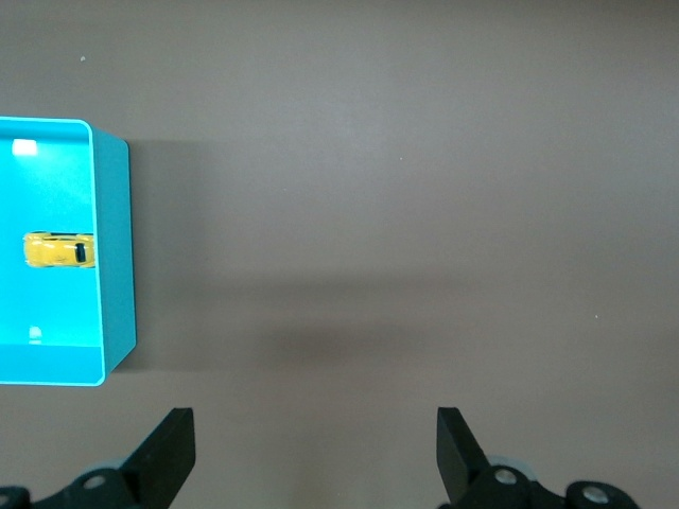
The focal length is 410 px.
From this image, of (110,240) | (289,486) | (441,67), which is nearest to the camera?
(110,240)

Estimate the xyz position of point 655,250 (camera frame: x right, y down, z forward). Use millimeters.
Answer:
(455, -12, 594)

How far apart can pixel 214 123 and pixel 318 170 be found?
0.154 meters

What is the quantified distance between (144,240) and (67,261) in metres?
0.104

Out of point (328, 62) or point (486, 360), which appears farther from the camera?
point (486, 360)

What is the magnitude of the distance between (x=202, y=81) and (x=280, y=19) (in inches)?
5.18

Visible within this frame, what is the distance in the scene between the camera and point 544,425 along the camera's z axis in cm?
63.7

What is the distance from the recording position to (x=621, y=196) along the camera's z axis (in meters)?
0.580

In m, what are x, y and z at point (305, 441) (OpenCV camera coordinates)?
(-0.059, 0.283, 0.636)

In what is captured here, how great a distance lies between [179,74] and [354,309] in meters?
0.401

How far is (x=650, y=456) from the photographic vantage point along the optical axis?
0.648 meters

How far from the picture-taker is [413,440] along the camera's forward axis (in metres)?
0.638

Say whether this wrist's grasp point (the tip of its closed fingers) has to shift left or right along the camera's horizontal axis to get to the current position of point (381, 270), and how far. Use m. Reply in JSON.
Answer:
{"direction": "right", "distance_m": 0.066}

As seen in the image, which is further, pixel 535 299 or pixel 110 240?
pixel 535 299

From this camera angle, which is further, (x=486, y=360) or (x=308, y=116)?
(x=486, y=360)

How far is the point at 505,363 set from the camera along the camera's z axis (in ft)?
2.031

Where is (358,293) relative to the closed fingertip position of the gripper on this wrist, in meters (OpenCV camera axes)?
(0.033, -0.013, 0.434)

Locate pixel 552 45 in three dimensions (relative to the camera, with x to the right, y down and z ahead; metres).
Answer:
(0.280, -0.287, 0.546)

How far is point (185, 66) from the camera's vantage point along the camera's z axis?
0.544 m

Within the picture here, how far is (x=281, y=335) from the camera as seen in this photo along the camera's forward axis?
607 mm

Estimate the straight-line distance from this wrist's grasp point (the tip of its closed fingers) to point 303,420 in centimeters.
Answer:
50.4

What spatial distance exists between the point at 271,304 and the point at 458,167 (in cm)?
33.1

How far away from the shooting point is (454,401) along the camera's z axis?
62.8cm

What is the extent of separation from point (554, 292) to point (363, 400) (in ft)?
1.072

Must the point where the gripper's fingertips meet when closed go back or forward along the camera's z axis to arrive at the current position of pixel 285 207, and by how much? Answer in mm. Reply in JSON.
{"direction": "forward", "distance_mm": 412}

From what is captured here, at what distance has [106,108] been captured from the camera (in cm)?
55.2

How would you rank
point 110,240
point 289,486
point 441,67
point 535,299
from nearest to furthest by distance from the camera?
point 110,240 → point 441,67 → point 535,299 → point 289,486
